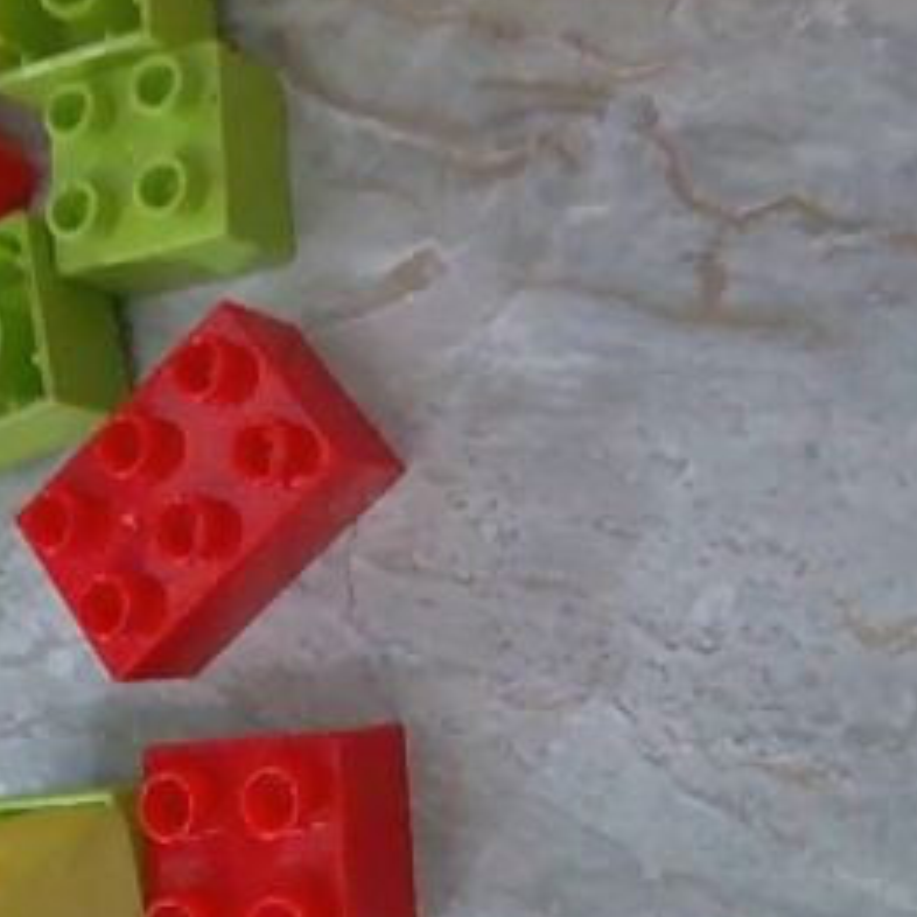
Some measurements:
Does a band rising from the image's bottom edge touch the small red brick at (274, 852) before it touches the larger red brick at (211, 491)?
=> yes
For someone standing behind the camera and looking the same way, is the larger red brick at (211, 491) to their left or right?
=> left
